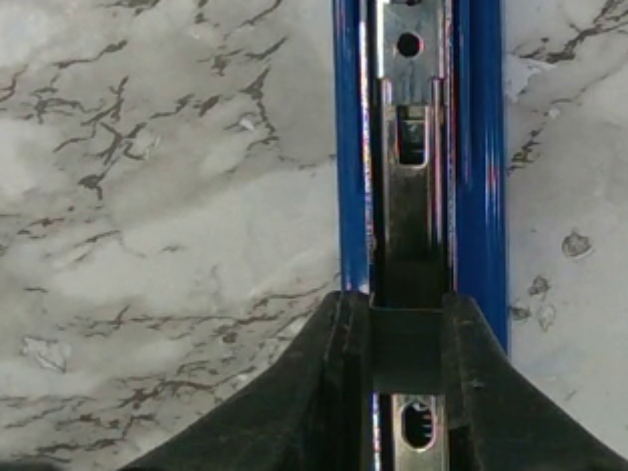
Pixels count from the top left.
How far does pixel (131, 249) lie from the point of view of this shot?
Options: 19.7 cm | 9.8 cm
19.7 cm

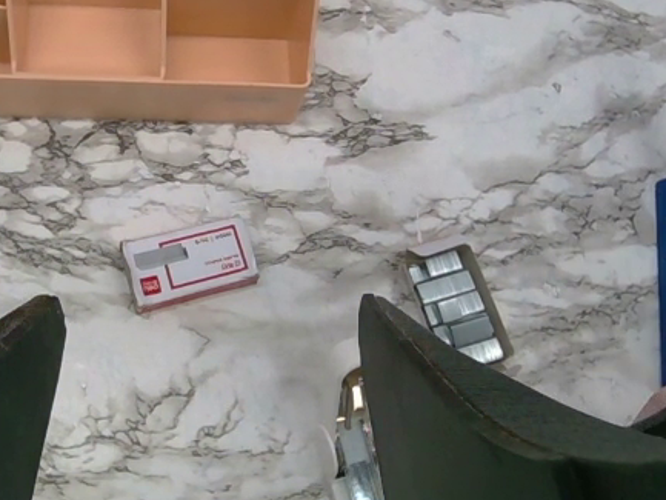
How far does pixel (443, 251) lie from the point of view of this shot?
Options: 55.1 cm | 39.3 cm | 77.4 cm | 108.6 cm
39.3 cm

